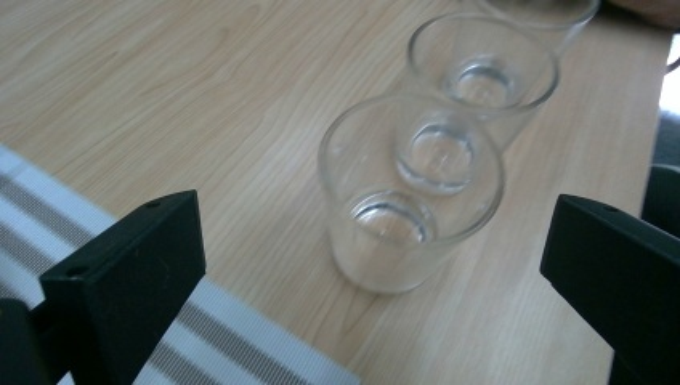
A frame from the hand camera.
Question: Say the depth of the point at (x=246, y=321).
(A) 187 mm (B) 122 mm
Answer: (A) 187 mm

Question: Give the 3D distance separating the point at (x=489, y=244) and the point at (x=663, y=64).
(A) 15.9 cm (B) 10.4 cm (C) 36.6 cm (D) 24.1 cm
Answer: (D) 24.1 cm

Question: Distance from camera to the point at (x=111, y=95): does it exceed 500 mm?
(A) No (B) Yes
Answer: (A) No

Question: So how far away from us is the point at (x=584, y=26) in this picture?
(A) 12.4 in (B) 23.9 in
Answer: (A) 12.4 in

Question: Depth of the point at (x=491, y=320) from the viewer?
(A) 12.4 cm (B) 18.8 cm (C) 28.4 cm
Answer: (B) 18.8 cm

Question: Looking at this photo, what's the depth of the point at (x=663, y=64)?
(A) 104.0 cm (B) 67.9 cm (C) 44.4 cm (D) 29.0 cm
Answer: (D) 29.0 cm

